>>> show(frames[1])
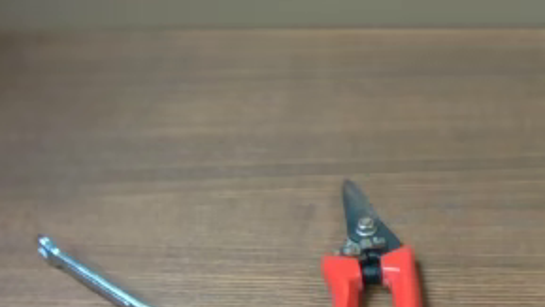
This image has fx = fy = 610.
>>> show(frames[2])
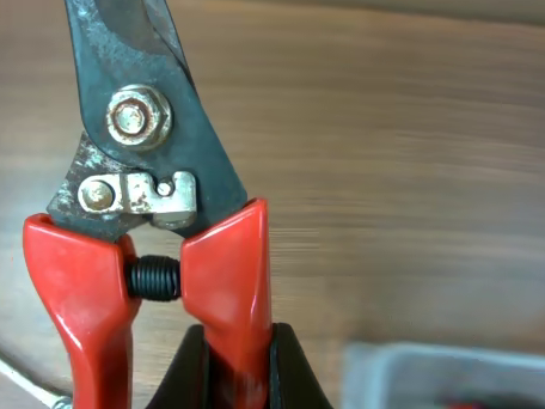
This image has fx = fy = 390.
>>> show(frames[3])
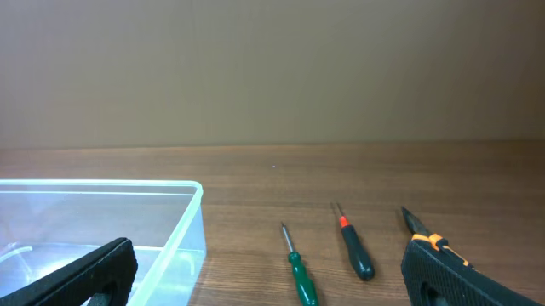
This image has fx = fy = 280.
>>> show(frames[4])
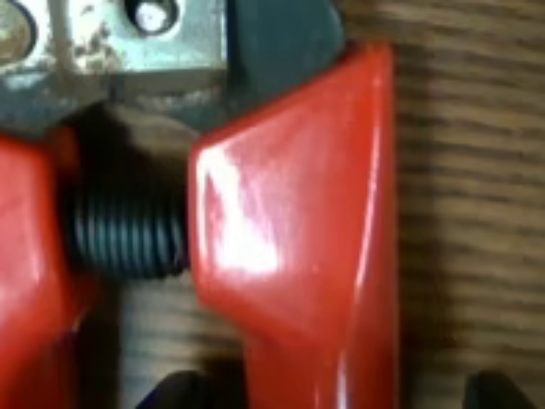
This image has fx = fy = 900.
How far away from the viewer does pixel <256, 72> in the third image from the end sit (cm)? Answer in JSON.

{"estimate_cm": 38.7}

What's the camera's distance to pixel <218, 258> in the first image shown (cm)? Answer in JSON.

{"estimate_cm": 37.1}

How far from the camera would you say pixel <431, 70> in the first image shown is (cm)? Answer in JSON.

{"estimate_cm": 53.1}

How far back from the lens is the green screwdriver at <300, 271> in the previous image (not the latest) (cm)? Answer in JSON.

{"estimate_cm": 29.7}

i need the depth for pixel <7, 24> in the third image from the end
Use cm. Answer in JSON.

{"estimate_cm": 37.0}

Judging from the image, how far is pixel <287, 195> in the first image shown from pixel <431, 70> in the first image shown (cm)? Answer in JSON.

{"estimate_cm": 20.3}

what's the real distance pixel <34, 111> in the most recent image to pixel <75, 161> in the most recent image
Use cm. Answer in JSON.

{"estimate_cm": 0.7}

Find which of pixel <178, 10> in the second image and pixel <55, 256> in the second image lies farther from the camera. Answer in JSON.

{"estimate": "pixel <178, 10> in the second image"}

